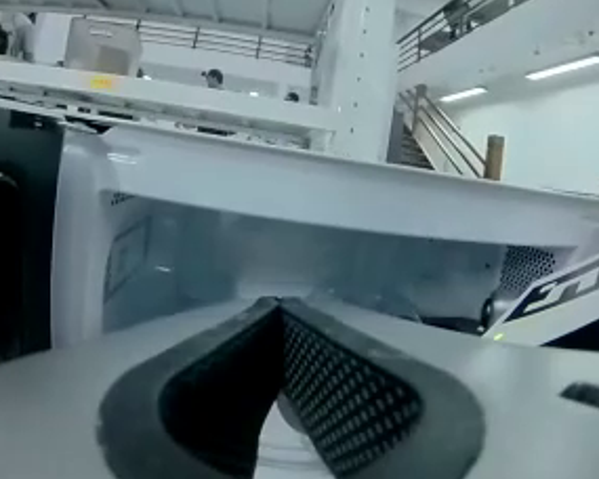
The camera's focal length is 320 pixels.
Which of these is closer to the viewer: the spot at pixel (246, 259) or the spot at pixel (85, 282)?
The spot at pixel (85, 282).
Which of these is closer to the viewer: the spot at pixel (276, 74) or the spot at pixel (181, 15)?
The spot at pixel (181, 15).
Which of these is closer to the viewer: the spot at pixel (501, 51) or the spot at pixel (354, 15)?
The spot at pixel (354, 15).
